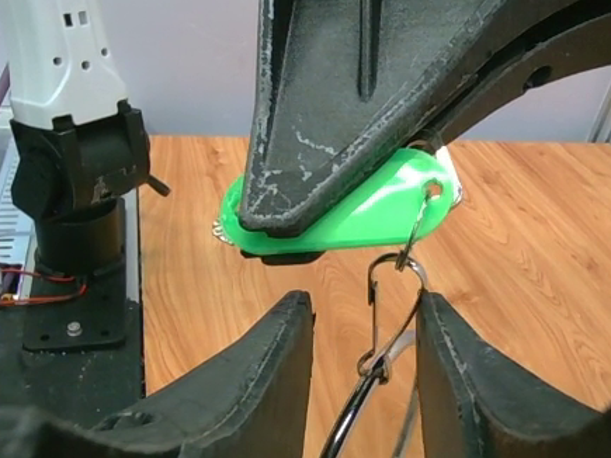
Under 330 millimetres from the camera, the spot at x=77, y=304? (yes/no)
no
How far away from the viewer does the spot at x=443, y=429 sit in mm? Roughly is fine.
93 millimetres
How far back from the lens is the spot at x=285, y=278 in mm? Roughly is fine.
556 millimetres
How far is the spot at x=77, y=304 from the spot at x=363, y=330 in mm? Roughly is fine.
229 millimetres
